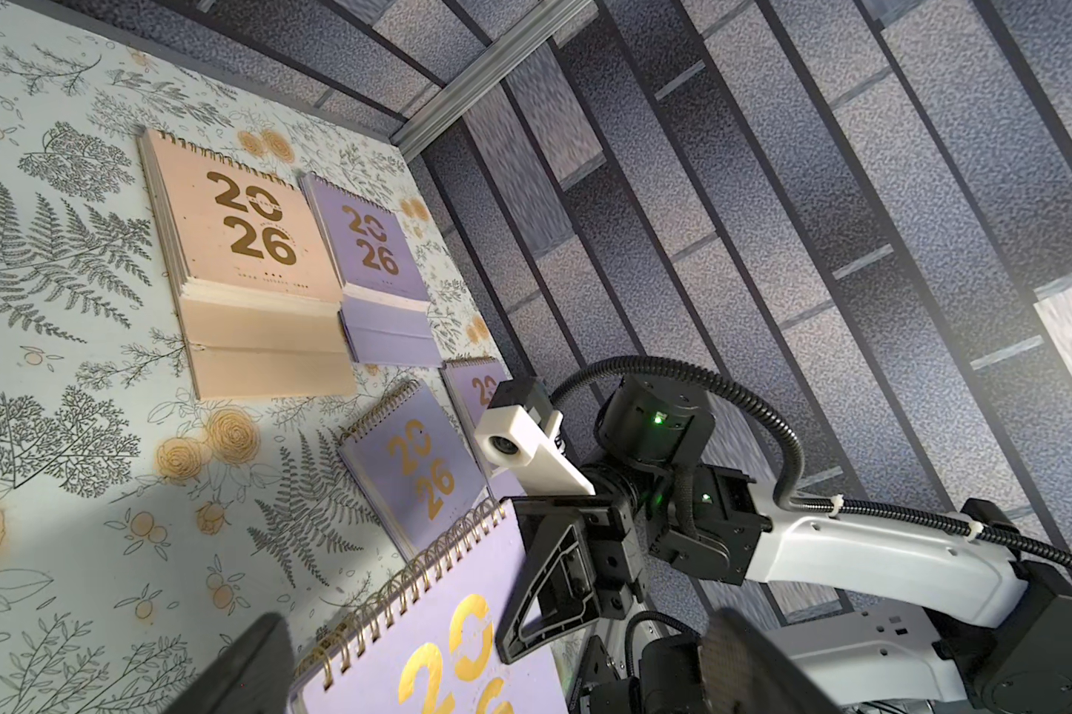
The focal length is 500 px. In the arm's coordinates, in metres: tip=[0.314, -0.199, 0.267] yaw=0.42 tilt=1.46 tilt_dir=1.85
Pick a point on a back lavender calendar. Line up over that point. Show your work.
Back lavender calendar: pixel (408, 457)
Going straight down, the gripper lands: below the image
Gap right in the image ≈ 0.157 m
Gap up in the image ≈ 0.279 m
Image right, in the arm's axes = (cos(yaw), sin(yaw)) = (cos(0.42), sin(0.42)) = (0.913, 0.408)
Image up, in the arm's axes = (-sin(yaw), cos(yaw)) = (-0.408, 0.913)
Move = gap right × image right + gap up × image up = 0.157 × (0.913, 0.408) + 0.279 × (-0.408, 0.913) = (0.030, 0.319) m
Target = tip + move = (0.314, -0.199) + (0.030, 0.319) = (0.344, 0.120) m
Distance to move = √(0.030² + 0.319²) = 0.320 m
Already lined up (within 0.02 m)? 0.320 ≥ 0.02, so no
